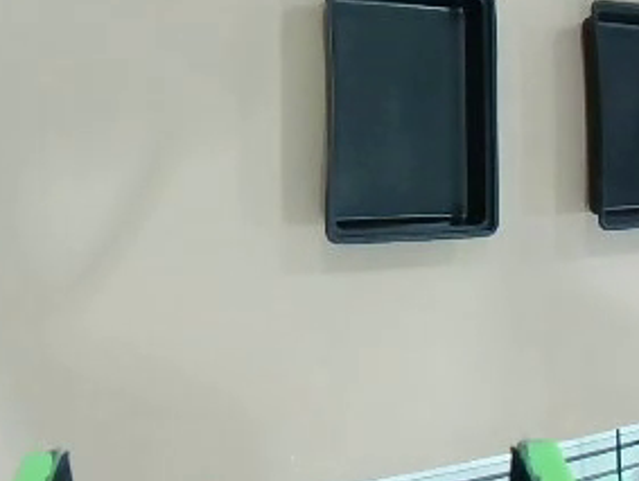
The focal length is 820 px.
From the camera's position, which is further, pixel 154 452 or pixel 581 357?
pixel 581 357

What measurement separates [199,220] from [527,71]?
29.2 cm

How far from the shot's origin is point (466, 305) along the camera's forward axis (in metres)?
0.638

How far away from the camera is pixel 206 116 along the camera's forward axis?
552 millimetres

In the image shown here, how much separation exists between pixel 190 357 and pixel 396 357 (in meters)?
0.160

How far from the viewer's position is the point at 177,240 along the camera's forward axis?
0.553 m

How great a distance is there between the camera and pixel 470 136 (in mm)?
617

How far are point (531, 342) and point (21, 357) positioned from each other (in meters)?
0.404

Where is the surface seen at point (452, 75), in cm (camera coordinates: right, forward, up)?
(10.3, 61.3, 12.6)

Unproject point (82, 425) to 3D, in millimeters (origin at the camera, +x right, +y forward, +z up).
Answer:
(-164, 542, -130)

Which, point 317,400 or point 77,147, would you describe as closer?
point 77,147

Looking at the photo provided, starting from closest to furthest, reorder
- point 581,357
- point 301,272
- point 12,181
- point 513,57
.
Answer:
1. point 12,181
2. point 301,272
3. point 513,57
4. point 581,357

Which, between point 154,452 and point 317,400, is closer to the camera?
point 154,452

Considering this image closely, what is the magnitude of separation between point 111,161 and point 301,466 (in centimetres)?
26.7

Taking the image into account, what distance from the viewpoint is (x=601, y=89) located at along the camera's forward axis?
0.634 metres

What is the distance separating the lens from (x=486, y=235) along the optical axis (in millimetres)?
602

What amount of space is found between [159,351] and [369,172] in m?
0.199

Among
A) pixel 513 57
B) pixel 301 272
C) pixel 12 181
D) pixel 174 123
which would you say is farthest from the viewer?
pixel 513 57

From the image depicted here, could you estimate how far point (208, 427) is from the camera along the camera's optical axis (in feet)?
1.885

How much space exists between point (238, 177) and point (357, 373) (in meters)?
0.175

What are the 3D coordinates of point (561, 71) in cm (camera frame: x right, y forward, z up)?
(20.2, 65.0, 14.0)

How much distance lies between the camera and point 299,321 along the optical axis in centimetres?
59.1

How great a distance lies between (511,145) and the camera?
2.093ft
